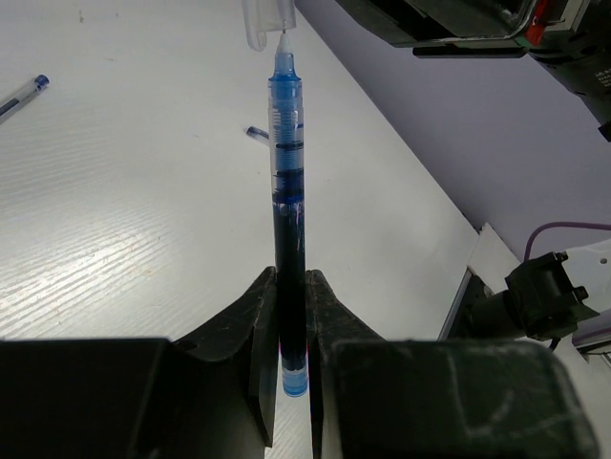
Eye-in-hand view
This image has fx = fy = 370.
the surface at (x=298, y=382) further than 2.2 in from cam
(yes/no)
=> Yes.
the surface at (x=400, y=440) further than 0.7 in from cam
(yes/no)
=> Yes.
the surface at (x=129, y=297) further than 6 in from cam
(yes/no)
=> Yes.
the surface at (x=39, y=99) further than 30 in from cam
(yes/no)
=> No.
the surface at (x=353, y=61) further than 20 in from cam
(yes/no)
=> Yes.
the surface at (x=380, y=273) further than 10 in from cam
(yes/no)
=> Yes.
